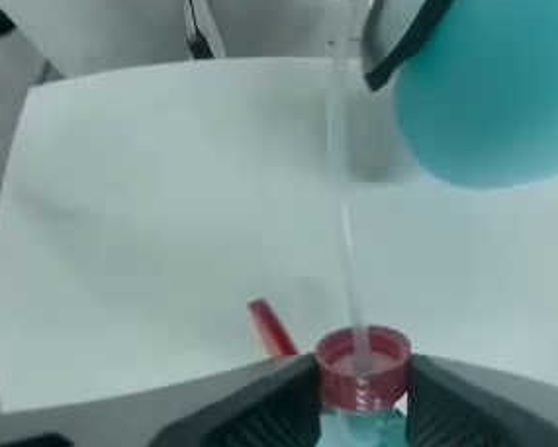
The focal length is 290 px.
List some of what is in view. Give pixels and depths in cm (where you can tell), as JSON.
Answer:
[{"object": "trigger", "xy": [271, 324]}, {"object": "thin dip tube", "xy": [345, 232], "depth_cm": 18.0}]

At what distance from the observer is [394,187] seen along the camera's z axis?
18.5cm

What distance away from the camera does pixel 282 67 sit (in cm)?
20.7

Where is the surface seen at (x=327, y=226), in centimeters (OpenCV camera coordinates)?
(3.0, 0.2, 18.2)

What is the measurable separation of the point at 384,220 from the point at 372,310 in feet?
0.190

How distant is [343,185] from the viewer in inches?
7.35

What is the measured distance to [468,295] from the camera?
0.167m

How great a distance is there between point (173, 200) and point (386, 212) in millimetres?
137

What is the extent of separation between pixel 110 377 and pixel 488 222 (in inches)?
10.71

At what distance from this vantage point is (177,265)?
0.607ft

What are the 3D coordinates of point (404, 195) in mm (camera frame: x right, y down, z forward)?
(82, -19, 183)

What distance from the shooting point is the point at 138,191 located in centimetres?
19.7

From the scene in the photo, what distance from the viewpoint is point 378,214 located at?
0.598 feet

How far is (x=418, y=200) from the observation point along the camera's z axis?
0.596 ft

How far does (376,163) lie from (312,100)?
64 mm
